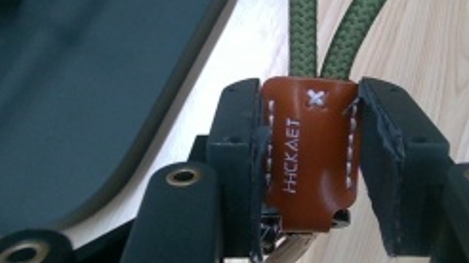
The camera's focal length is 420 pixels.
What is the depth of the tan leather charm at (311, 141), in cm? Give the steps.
True size ≈ 3.6 cm
Edges: (309, 79), (314, 232)
Size in pixels = √((314 − 309)² + (232 − 79)²) = 153 px
Depth = focal length × true size / size in pixels = 420 × 3.6 / 153 = 9.9 cm
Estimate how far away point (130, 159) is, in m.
0.251
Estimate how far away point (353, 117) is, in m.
0.102
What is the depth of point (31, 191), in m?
0.260
